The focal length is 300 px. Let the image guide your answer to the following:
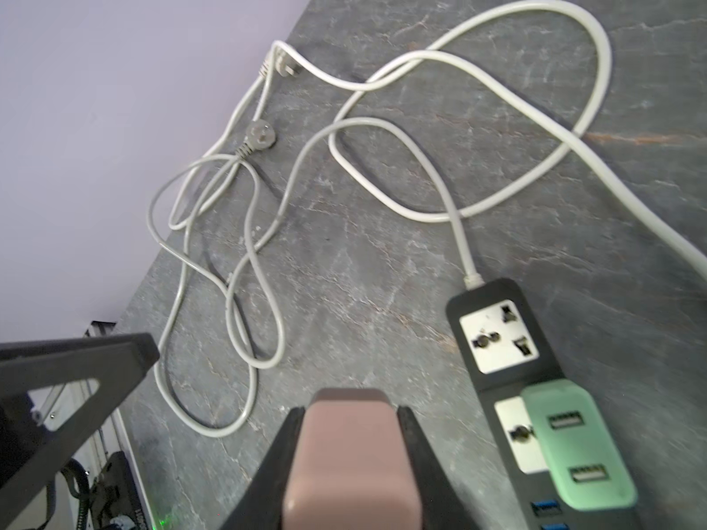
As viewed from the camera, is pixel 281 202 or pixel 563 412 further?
pixel 281 202

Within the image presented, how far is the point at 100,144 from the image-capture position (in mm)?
395

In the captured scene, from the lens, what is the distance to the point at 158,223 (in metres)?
0.470

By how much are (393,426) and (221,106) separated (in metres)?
0.520

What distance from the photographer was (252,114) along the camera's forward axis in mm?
431

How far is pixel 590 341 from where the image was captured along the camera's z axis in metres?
0.192

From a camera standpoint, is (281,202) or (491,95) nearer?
(491,95)

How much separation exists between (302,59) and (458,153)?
19.4cm

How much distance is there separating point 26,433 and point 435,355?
23.3cm

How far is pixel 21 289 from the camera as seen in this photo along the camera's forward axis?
1.387 ft

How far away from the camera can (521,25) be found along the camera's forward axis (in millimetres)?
262

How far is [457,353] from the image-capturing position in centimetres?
22.6

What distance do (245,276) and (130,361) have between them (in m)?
0.236

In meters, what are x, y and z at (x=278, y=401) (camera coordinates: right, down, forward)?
(-0.073, 0.123, 0.291)

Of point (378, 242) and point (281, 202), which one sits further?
point (281, 202)

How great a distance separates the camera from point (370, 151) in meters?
0.309

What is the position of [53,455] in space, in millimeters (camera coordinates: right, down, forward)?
(-110, 65, 109)

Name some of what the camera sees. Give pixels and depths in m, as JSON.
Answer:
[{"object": "black strip", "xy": [497, 294], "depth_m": 0.194}, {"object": "green plug", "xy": [575, 452], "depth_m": 0.127}]
